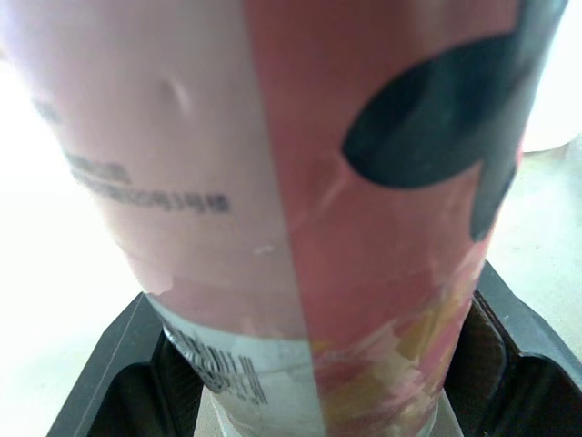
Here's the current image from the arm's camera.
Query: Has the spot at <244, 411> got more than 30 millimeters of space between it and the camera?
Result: yes
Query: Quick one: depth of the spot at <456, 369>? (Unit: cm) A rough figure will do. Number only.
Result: 7
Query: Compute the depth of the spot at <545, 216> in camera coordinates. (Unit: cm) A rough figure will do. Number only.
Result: 12
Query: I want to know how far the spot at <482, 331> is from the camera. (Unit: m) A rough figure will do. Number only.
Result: 0.06
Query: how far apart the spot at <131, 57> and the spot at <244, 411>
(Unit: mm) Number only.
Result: 58
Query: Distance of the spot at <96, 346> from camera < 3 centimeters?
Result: no
